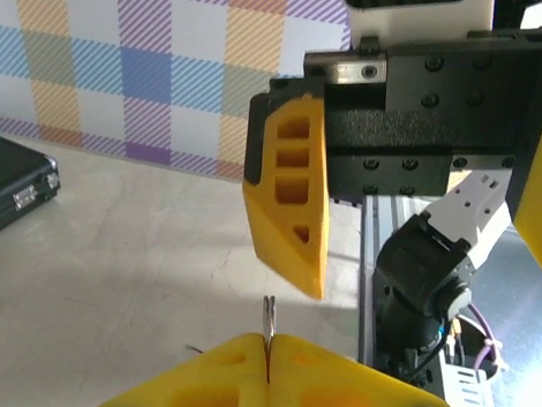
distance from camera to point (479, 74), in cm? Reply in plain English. Looks like 15.9 centimeters.
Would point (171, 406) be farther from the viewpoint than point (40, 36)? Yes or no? No.
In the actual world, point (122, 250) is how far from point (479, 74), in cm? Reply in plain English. It's about 50.7 centimeters.
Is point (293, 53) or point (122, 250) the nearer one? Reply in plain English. That would be point (122, 250).
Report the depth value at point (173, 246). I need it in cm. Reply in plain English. Maybe 59.9 centimeters.
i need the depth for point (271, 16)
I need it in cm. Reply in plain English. Roughly 66.3 centimeters.
